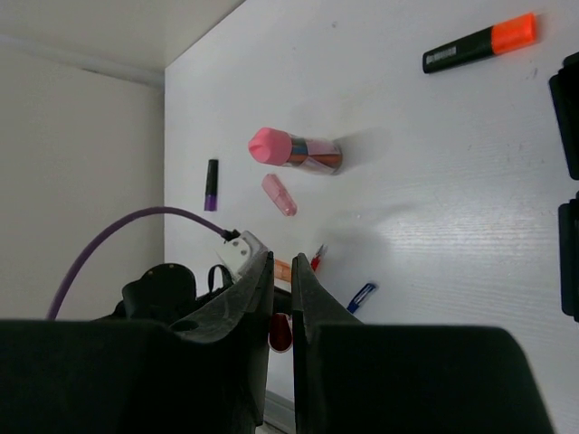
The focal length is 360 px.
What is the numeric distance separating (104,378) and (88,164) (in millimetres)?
954

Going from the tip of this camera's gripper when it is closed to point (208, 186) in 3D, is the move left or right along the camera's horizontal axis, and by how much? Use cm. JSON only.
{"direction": "left", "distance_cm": 17.2}

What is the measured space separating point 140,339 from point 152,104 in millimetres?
1047

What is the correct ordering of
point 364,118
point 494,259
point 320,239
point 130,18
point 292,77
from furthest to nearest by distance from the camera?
1. point 130,18
2. point 292,77
3. point 320,239
4. point 364,118
5. point 494,259

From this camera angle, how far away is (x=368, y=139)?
0.450 m

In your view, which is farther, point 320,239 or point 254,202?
point 254,202

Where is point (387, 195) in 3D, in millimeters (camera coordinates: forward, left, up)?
(429, -109, 23)

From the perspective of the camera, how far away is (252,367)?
0.227 feet

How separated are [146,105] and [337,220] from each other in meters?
0.719

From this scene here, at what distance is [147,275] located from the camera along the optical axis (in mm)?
358

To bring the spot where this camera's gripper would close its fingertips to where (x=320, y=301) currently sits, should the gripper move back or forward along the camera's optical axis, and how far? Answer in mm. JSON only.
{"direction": "back", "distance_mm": 58}

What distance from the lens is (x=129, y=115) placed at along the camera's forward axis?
3.002 feet

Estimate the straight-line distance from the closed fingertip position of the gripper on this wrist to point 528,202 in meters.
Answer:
0.278

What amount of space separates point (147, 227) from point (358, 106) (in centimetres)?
68.2

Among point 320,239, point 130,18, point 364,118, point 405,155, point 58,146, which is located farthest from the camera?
point 58,146

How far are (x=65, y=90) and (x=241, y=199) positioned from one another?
0.539 metres

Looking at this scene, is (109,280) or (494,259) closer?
(494,259)

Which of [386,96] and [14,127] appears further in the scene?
[14,127]

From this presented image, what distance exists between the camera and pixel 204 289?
74.7 cm

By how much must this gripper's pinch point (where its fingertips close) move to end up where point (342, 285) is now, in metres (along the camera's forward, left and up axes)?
(0.327, -0.066, -0.076)

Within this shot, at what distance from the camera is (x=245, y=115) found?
0.650 metres

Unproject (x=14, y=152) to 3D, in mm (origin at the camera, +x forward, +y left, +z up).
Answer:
(750, 605, 133)

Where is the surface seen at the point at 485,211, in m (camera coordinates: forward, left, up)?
(0.347, -0.185, 0.003)

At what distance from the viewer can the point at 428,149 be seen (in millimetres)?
392

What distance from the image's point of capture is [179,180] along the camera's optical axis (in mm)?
839

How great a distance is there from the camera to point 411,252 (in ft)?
1.324

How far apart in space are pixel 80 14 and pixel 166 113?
0.270 meters
